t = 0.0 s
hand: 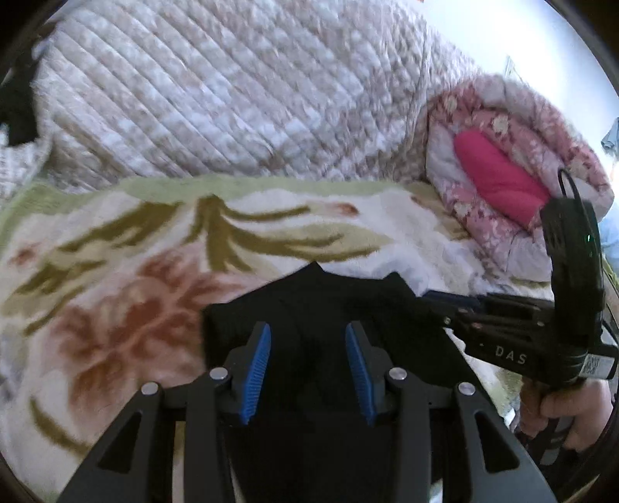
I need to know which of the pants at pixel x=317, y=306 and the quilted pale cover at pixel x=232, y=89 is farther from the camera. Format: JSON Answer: {"value": "quilted pale cover"}
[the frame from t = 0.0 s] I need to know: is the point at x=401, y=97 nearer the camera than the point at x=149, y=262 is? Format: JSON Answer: {"value": false}
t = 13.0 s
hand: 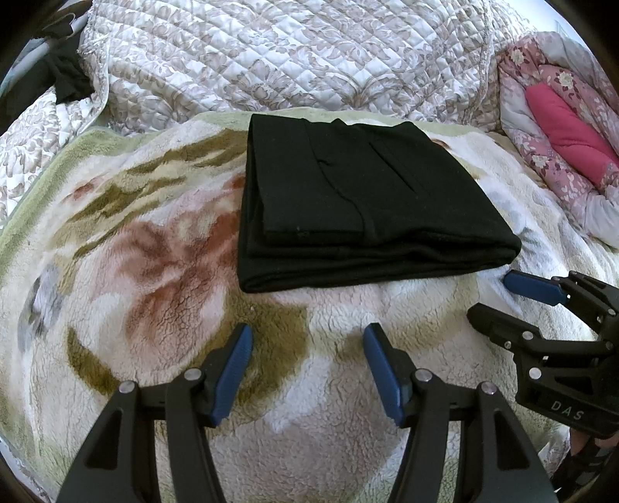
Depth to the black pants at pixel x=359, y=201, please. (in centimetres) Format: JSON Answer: {"value_cm": 13.6}
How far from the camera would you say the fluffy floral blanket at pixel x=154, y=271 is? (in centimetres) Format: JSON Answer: {"value_cm": 15.5}
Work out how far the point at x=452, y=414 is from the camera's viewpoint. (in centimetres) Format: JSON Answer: {"value_cm": 5.9}
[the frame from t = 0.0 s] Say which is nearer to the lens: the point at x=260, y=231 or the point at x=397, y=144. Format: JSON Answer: {"value": "point at x=260, y=231"}
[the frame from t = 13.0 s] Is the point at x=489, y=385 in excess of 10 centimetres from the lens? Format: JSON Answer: {"value": false}
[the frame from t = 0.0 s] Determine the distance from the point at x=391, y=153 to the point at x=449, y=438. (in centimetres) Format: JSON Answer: {"value_cm": 54.1}
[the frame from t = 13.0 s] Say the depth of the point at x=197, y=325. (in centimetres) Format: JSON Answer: {"value_cm": 12.6}
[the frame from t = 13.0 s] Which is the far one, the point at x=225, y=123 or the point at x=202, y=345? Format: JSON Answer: {"value": "point at x=225, y=123"}
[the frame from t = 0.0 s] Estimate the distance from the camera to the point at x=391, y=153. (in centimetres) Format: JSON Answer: {"value_cm": 46.9}
